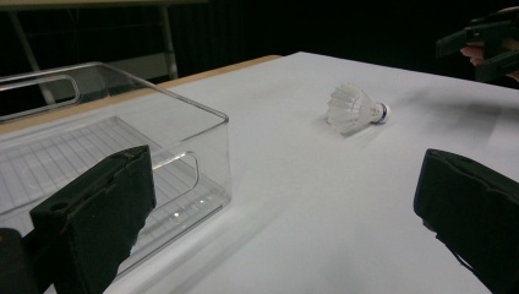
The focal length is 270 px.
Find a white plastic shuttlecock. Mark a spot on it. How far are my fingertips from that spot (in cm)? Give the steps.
Where the fingertips would meet: pixel (282, 164), depth: about 11.4 cm
White plastic shuttlecock: pixel (354, 112), depth: about 32.0 cm
Forward = object depth - fingertip depth = 32.0 - 11.4 = 20.6 cm
Right of the fingertips: about 10.5 cm
Down from the fingertips: about -5.0 cm
Total distance = sqrt(forward^2 + right^2 + down^2) = sqrt(20.6^2 + 10.5^2 + (-5.0)^2) = 23.7 cm
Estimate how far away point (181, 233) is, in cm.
19.7
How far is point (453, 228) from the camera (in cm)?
7.2
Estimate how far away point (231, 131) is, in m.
0.341
